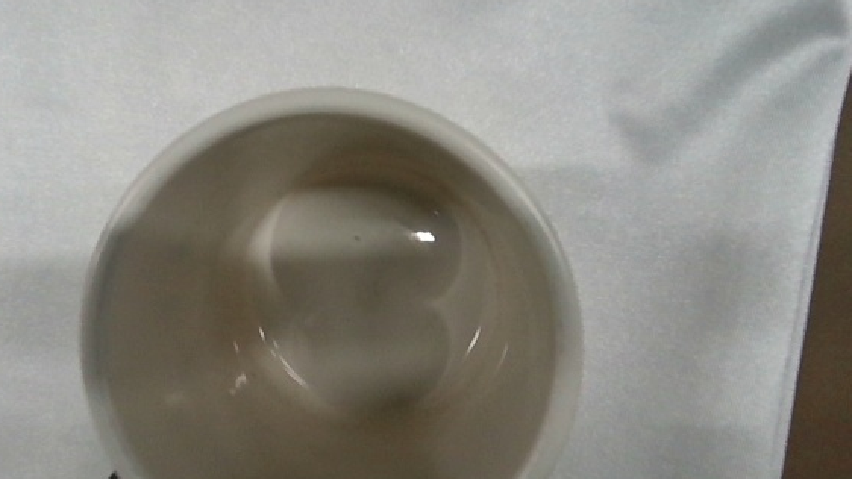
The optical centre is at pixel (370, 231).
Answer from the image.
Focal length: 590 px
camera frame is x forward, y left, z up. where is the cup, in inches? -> (7.1, 0.5, -1.3)
